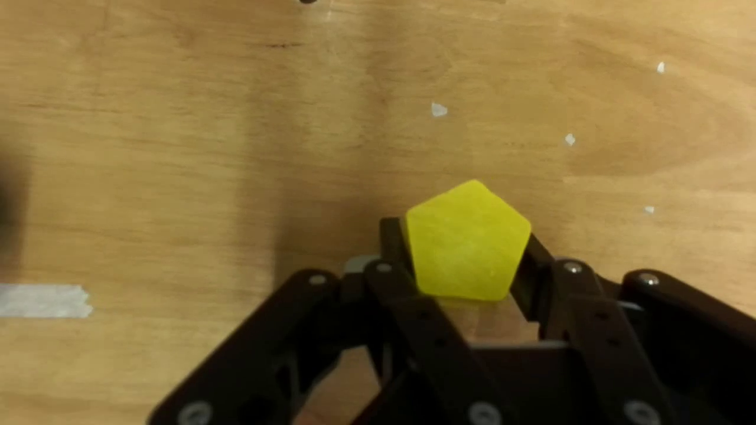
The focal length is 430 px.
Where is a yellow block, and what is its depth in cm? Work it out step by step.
Position in the image: (468, 232)
Edges: (406, 233), (526, 244)
Size in pixels = √((526 − 406)² + (244 − 233)²) = 121 px
Physical size ≈ 3.9 cm
Distance from the camera = focal length × physical size ÷ size in pixels = 430 × 3.9 ÷ 121 = 13.9 cm
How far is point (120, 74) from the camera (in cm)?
19.1
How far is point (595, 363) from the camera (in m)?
0.080
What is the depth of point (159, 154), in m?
0.191
